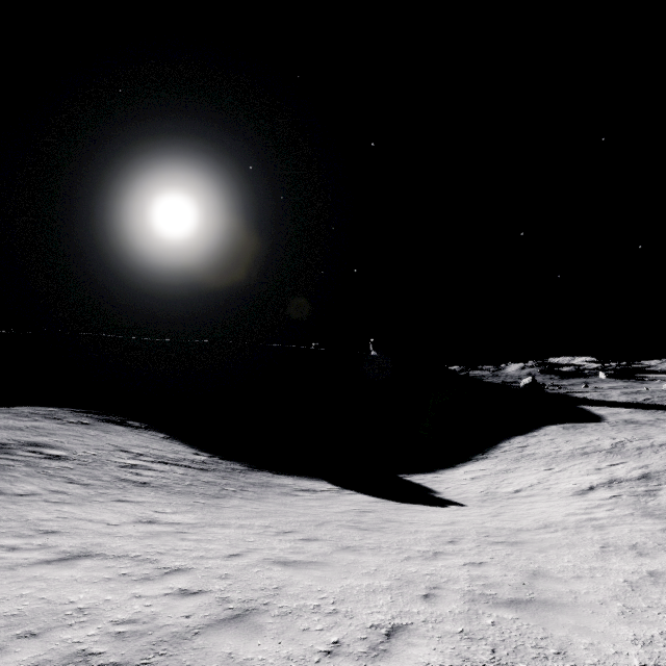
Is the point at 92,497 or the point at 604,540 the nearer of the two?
the point at 604,540

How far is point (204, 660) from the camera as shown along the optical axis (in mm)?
3807

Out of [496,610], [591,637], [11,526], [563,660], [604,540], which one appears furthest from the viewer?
[604,540]

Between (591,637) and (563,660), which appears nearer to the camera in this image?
(563,660)

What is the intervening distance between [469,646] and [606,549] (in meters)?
6.30

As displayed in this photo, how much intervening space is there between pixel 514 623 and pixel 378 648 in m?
2.18

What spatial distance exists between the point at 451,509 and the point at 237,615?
39.8 feet

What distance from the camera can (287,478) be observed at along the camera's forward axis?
830 inches

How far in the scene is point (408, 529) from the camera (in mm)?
10852

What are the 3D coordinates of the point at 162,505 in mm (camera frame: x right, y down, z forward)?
(-6019, 6093, 11781)

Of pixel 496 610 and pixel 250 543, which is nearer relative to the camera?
pixel 496 610

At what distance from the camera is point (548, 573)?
6.79m

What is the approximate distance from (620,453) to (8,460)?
34.8m

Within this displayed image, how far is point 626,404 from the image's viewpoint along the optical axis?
168ft

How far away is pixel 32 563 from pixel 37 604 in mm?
1978

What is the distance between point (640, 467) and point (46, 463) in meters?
30.3

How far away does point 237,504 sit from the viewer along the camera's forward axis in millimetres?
13438

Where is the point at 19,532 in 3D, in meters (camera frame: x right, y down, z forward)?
(-7.22, 4.58, 7.66)

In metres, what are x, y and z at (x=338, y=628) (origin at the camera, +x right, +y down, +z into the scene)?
(0.08, 4.07, 4.59)

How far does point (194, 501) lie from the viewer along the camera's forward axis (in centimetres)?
1300

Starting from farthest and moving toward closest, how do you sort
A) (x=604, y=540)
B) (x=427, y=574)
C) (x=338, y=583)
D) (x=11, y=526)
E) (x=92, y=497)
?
1. (x=92, y=497)
2. (x=604, y=540)
3. (x=11, y=526)
4. (x=427, y=574)
5. (x=338, y=583)

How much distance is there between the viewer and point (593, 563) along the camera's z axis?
729 centimetres

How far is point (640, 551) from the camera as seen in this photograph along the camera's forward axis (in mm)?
7820
